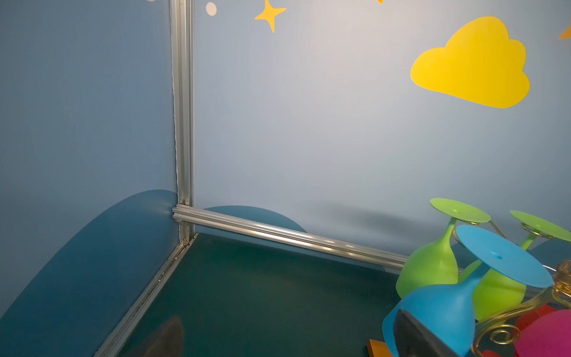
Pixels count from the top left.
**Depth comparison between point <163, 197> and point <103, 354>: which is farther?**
point <163, 197>

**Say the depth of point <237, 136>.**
around 0.536 m

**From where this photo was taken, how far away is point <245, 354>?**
around 0.366 m

